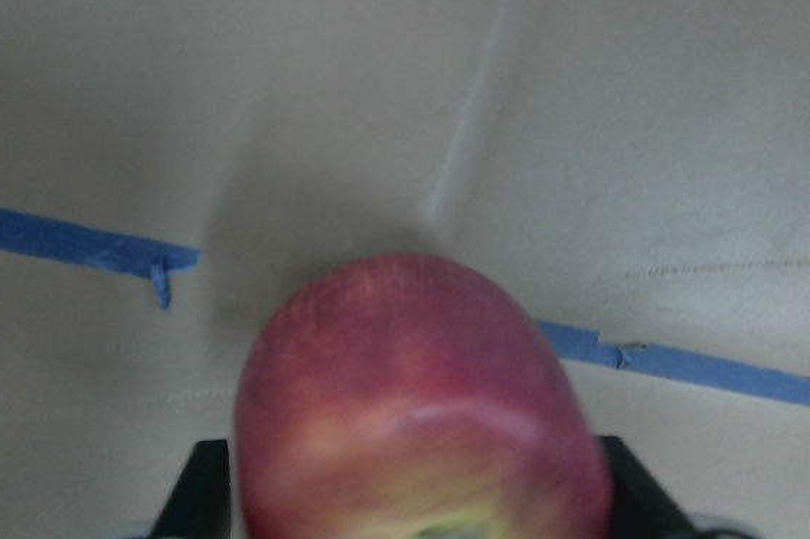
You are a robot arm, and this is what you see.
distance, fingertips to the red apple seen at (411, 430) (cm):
4.6
